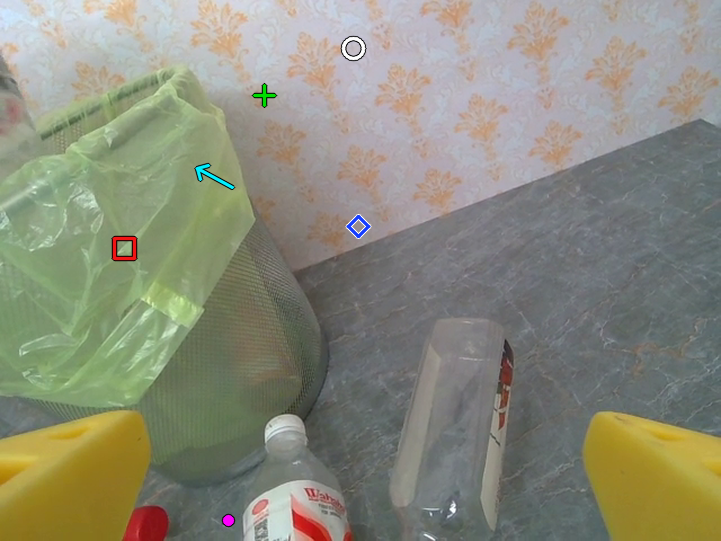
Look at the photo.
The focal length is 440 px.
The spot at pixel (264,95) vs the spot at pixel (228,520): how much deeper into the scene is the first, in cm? 10.2 centimeters.
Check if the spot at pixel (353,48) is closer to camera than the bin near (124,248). No.
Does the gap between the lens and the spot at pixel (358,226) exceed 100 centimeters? No.
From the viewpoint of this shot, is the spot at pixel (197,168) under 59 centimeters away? Yes.
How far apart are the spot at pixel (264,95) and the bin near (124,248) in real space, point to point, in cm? 28.4 centimeters.
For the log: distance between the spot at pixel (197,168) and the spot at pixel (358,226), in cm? 30.9 centimeters.
